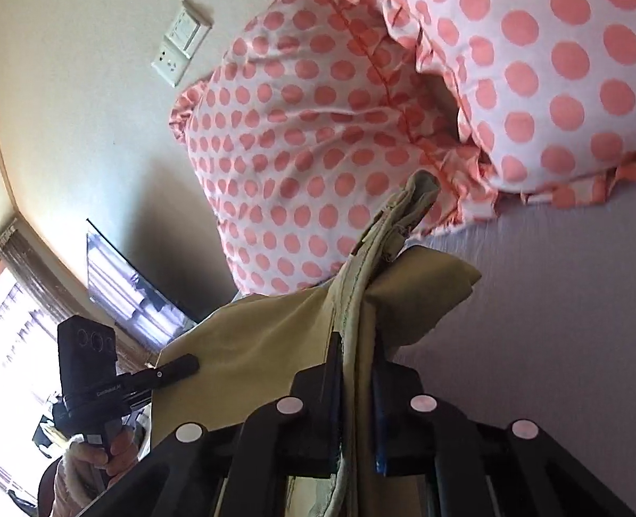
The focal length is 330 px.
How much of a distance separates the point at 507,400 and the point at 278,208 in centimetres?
37.1

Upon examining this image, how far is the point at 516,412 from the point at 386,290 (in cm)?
11.9

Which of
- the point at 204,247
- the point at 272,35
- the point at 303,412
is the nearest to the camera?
the point at 303,412

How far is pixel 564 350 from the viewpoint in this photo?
147 millimetres

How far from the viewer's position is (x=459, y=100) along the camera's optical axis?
28.5 cm

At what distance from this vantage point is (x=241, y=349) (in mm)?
280

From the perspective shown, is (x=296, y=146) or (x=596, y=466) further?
(x=296, y=146)

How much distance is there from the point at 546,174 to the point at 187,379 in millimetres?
365

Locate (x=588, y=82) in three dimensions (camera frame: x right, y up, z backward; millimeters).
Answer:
(182, 124, -143)

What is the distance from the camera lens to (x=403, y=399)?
0.080 metres

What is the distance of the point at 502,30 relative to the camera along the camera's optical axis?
0.169m

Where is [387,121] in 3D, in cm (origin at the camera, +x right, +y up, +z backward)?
(8.4, 17.3, -38.2)

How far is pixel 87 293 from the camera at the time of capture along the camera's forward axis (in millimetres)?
2893

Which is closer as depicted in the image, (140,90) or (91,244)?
(140,90)

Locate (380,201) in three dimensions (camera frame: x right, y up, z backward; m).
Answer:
(0.070, 0.064, -0.361)

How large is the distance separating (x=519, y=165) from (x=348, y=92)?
0.231m

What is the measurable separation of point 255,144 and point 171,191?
0.502 m

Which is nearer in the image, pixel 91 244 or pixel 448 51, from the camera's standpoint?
pixel 448 51

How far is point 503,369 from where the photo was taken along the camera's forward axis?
0.572 feet

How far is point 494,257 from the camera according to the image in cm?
24.5

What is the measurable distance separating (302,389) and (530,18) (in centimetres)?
26.2

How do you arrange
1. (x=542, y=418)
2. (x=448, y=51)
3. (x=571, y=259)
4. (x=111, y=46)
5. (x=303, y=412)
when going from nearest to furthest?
(x=303, y=412), (x=542, y=418), (x=571, y=259), (x=448, y=51), (x=111, y=46)

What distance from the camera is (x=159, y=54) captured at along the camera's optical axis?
0.512 metres
